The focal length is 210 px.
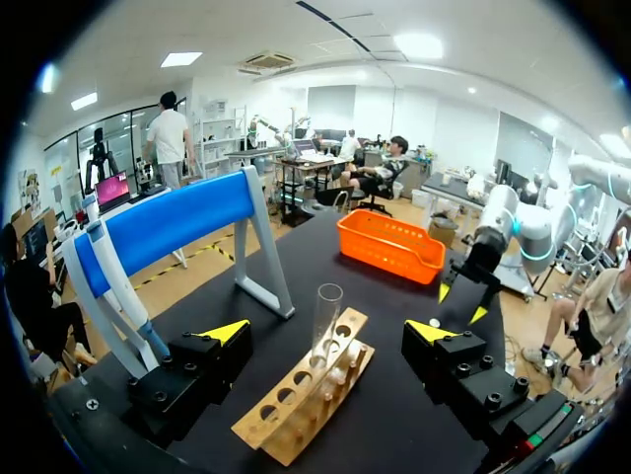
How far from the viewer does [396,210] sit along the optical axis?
310.5cm

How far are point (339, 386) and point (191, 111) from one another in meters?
4.949

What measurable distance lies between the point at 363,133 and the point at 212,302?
5.531m

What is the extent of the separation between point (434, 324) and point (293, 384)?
293 mm

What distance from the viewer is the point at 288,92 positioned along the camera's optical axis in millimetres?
4737

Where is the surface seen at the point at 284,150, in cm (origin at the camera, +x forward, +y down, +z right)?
(299.4, -150.0, -64.0)

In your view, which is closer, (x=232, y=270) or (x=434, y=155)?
(x=232, y=270)

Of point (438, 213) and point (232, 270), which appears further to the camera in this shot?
point (438, 213)

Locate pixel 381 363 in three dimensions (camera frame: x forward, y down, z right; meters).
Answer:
(0.309, 0.200, 0.095)

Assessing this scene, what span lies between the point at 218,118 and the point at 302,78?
88.53 inches

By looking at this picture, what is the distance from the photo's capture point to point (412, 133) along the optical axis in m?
4.184

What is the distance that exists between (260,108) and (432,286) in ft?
18.492

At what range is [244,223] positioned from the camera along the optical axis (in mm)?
355

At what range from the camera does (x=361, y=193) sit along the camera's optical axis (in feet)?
7.181

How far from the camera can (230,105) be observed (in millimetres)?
3631

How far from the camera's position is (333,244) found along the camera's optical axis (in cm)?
63.2

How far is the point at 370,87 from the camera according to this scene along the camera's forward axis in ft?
13.578

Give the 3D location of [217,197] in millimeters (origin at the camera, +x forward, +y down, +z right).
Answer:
(248, -65, -144)

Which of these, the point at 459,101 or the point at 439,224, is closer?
the point at 439,224

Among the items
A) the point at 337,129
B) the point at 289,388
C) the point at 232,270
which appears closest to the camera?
the point at 289,388

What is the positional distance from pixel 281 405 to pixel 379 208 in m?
2.795

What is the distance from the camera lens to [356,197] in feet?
6.865

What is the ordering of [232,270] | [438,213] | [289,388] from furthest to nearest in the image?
[438,213] → [232,270] → [289,388]
